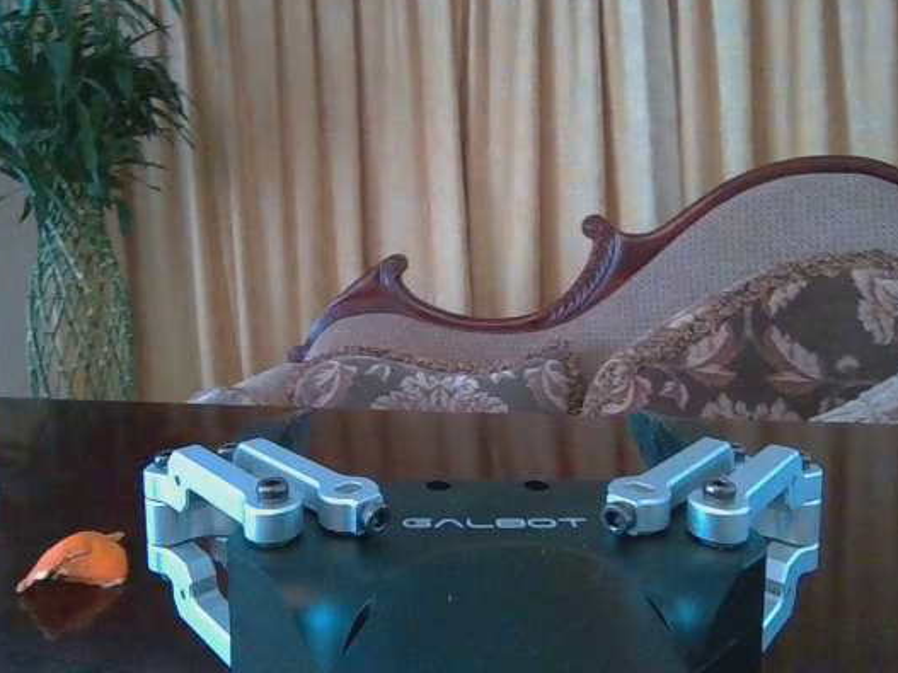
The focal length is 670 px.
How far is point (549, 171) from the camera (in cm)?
227.0
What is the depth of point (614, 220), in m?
2.178
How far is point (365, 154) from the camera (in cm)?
244.9
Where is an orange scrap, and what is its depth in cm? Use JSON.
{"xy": [74, 561], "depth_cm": 34.4}
